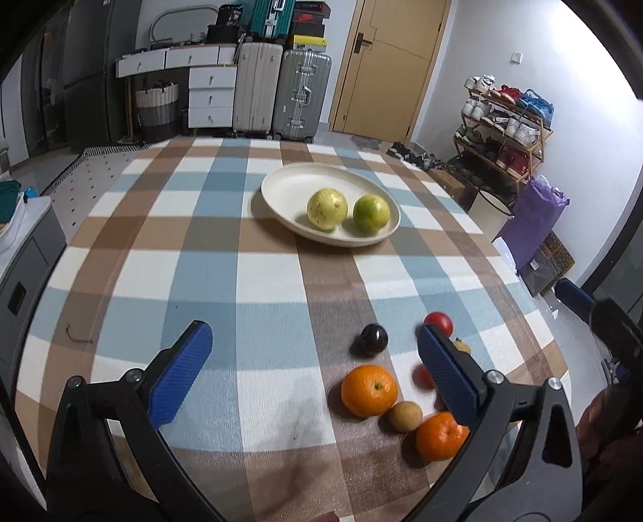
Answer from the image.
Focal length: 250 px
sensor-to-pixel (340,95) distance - 222.2 centimetres
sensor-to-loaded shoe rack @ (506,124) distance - 116.6 centimetres
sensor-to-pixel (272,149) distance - 55.8 centimetres
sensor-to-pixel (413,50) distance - 182.4 centimetres
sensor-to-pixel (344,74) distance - 204.3 centimetres
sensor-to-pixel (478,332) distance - 26.7 centimetres
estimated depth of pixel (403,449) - 15.4 centimetres
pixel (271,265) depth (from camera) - 28.7 centimetres
